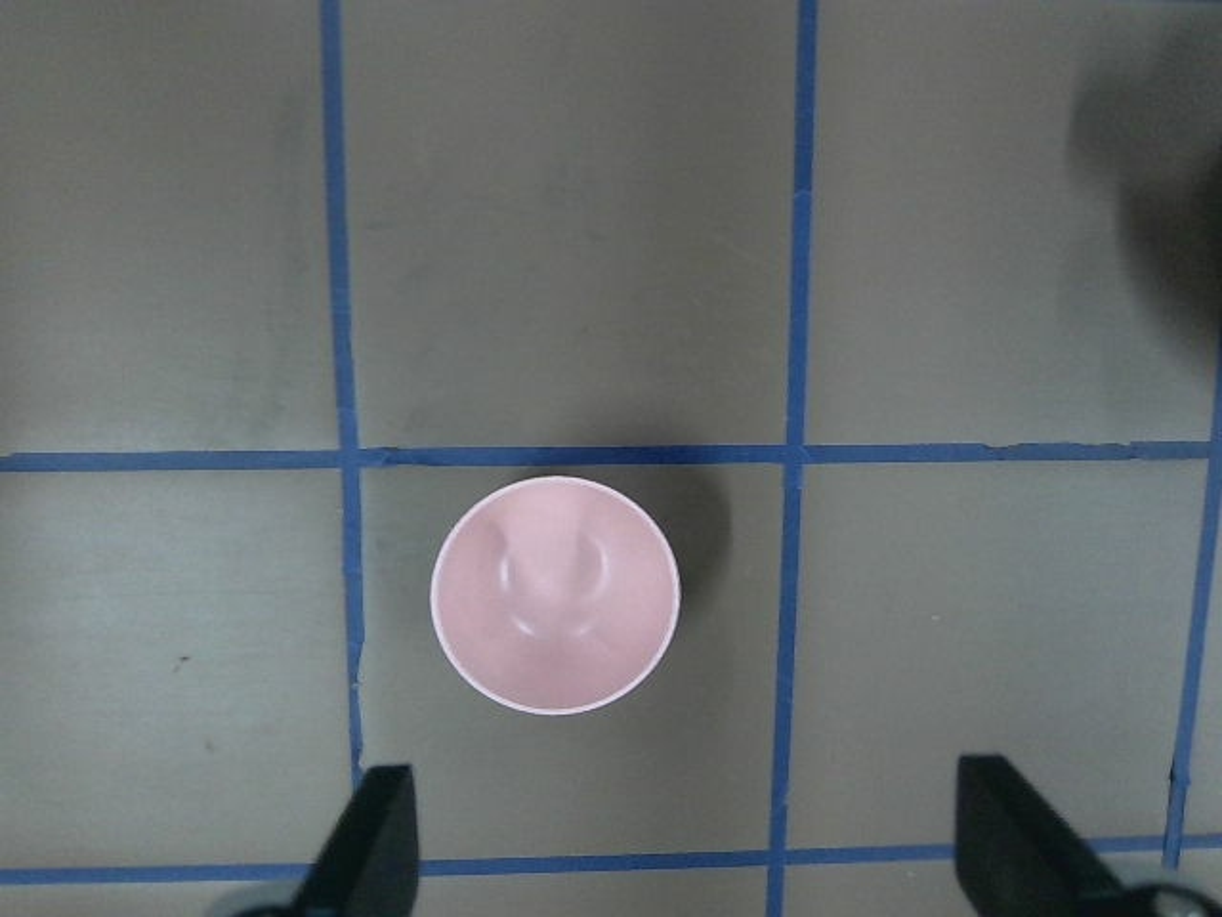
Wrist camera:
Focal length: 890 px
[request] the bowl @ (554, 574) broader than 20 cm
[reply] nope
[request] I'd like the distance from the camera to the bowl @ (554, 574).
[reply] 0.48 m
